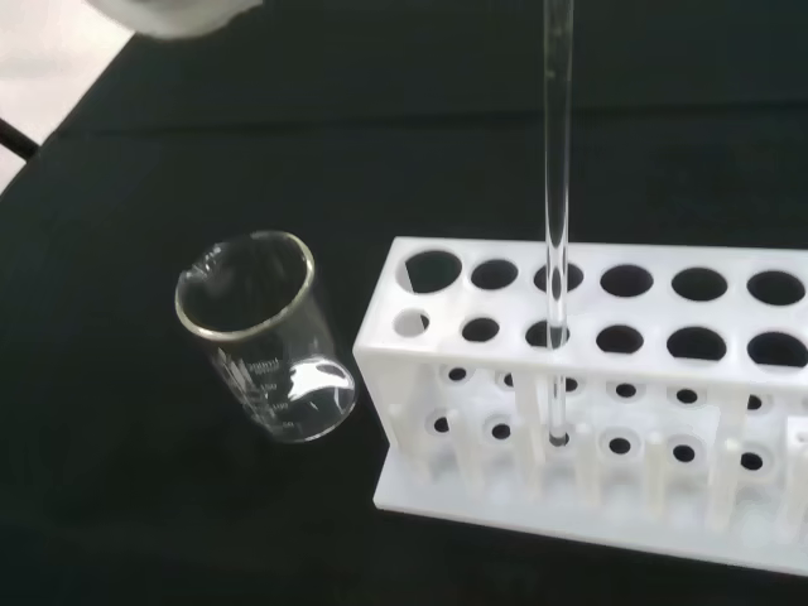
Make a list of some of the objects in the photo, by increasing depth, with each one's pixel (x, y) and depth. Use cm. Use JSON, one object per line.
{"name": "white test tube rack", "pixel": [672, 415], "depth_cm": 37.4}
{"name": "glass beaker", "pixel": [251, 301], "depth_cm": 40.1}

